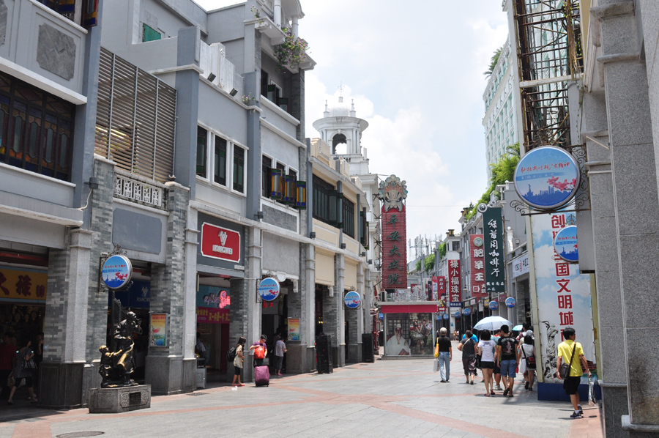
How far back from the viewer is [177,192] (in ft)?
58.3

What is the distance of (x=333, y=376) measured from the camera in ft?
77.7

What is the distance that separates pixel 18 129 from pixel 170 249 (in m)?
5.59

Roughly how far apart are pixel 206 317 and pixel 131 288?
3902 millimetres

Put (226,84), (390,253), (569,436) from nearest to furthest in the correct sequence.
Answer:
(569,436) → (226,84) → (390,253)

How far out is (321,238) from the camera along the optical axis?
2850 centimetres

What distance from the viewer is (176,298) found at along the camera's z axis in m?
17.5

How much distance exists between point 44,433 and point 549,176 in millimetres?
9728

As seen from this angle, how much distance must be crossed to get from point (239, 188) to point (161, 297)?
5.77 m

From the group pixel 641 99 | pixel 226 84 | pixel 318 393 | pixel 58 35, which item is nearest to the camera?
pixel 641 99

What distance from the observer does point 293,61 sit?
25.5 m

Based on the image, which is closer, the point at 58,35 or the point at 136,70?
the point at 58,35

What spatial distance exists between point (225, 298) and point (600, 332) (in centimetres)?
1568

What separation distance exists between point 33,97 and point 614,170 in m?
12.2

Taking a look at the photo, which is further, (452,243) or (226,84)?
(452,243)

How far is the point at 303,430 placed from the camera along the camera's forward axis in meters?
10.6

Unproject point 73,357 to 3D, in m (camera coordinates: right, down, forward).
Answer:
(-5.82, 3.15, 13.63)

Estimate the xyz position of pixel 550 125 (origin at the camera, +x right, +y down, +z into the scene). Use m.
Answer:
(5.76, -2.43, 15.63)

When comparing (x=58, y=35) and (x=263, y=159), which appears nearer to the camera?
(x=58, y=35)

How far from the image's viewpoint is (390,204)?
128ft

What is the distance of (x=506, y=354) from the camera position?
54.3 feet

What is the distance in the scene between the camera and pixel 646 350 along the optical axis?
6.73m

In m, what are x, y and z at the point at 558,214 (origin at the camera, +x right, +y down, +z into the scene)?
(5.92, -0.10, 15.52)
